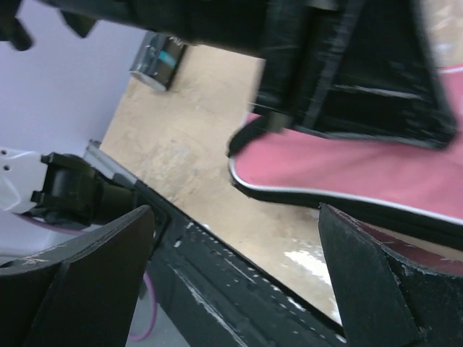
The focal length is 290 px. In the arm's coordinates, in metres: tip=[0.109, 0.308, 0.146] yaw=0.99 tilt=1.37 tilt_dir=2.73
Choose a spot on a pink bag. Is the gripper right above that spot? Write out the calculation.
Pink bag: pixel (402, 188)
Where the gripper would land: (338, 247)
Error right in the image ≈ 0.062 m
Error up in the image ≈ 0.028 m
Image right, in the arm's axes = (cos(yaw), sin(yaw)) = (cos(0.99), sin(0.99)) = (0.549, 0.836)
Image up, in the arm's axes = (-sin(yaw), cos(yaw)) = (-0.836, 0.549)
Move = error right × image right + error up × image up = 0.062 × (0.549, 0.836) + 0.028 × (-0.836, 0.549) = (0.011, 0.067) m
New position = tip + move = (0.109, 0.308) + (0.011, 0.067) = (0.120, 0.375) m
Distance to move = √(0.011² + 0.067²) = 0.068 m
Lined up (within 0.02 m)? 0.068 ≥ 0.02, so no
